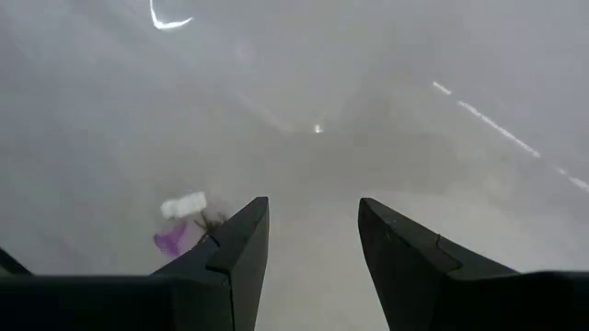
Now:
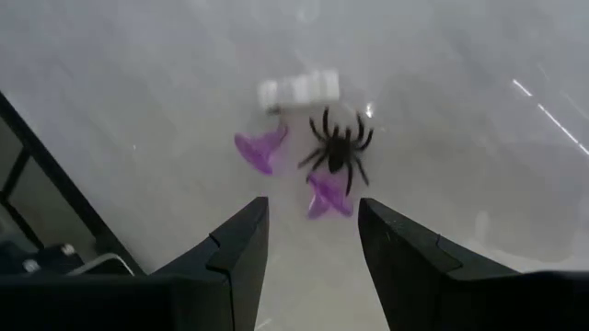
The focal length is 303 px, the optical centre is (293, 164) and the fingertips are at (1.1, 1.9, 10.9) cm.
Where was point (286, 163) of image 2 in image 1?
[188, 244]
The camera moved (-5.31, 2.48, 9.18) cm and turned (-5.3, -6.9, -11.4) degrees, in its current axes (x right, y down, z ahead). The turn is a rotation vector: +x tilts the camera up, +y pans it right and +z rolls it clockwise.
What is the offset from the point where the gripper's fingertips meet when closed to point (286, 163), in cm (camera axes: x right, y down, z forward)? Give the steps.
Match in image 1: (188, 244)
Lens distortion: small
Corrected for the turn = (188, 244) rotated by (5.3, 6.9, 11.4) degrees = (218, 195)
Shift in x = 218 - 286 = -68 px
Pixels from centre = 218 - 293 = -75 px
Depth = (focal length · move right - pixels from centre · move ahead) / shift = (303 · (-5.31) - (-75) · 9.18) / (-68) = (-1608.93 - (-688.5)) / (-68) = -920.43 / (-68) = 13.5 cm
Right of the camera = (x - centre x) · depth / focal length = (286 - 293) · 13.5 / 303 = -0.3 cm
Down from the camera = (y - centre y) · depth / focal length = (163 - 164) · 13.5 / 303 = 0.0 cm
Offset = (right, down, depth) - fingertips = (-0.3, 0.0, 13.5) - (1.1, 1.9, 10.9) = (-1.4, -1.9, 2.6) cm
Is that point where the fingertips would close? no
